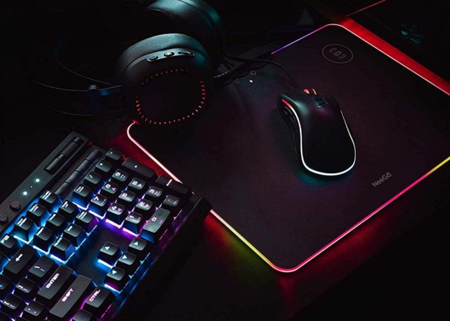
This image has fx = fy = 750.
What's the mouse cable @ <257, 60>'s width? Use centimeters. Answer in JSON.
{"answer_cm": 0.4}
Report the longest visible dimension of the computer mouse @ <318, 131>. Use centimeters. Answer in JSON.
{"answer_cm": 10.6}
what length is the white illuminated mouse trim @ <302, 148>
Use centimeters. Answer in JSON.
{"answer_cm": 11.1}
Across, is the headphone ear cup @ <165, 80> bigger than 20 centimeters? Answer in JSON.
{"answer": false}
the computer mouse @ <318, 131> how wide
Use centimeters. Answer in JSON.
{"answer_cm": 6.2}
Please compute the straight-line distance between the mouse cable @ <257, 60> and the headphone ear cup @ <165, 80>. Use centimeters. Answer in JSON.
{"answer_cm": 17.7}
